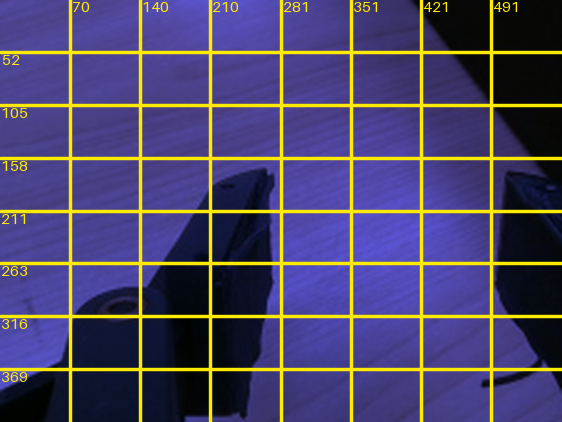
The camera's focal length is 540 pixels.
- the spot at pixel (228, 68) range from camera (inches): 6.8
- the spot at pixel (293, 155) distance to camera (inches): 6.3
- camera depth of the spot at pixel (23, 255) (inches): 5.9
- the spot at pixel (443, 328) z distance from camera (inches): 5.5
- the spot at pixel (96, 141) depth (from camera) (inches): 6.4
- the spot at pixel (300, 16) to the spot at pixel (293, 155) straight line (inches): 2.2
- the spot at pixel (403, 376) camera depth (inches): 5.3
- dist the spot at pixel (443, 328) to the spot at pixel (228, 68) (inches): 4.0
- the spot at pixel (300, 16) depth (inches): 7.2
